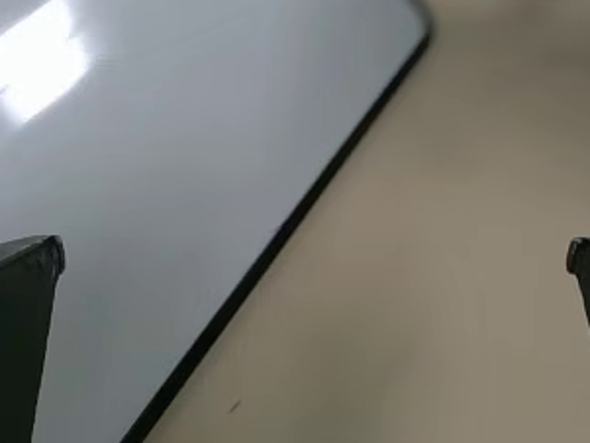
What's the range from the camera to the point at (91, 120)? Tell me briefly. Roughly 20.9cm.
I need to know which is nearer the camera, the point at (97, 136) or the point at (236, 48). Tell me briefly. That would be the point at (97, 136).
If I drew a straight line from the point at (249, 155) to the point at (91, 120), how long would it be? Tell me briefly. It comes to 5.1cm.
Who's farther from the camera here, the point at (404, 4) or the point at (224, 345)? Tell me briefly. I think the point at (404, 4).
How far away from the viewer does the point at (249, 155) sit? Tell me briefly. The camera is 23.8cm from the point at (249, 155).
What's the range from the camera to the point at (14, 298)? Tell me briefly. Depth: 8.4cm.
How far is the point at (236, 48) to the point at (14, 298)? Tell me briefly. Best guess: 17.5cm.
